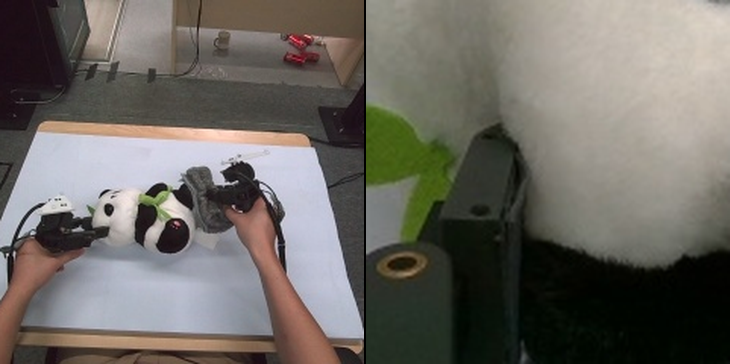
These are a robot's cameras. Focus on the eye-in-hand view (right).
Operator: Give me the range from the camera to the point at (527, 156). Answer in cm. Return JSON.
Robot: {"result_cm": 9.2}
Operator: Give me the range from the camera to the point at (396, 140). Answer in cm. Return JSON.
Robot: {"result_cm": 13.3}
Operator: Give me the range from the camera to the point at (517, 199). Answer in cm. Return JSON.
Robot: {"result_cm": 8.4}
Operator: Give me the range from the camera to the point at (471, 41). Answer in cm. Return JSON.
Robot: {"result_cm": 9.8}
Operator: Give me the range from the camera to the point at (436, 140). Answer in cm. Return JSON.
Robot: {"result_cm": 13.2}
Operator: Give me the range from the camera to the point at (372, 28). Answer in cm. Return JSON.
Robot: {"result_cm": 11.8}
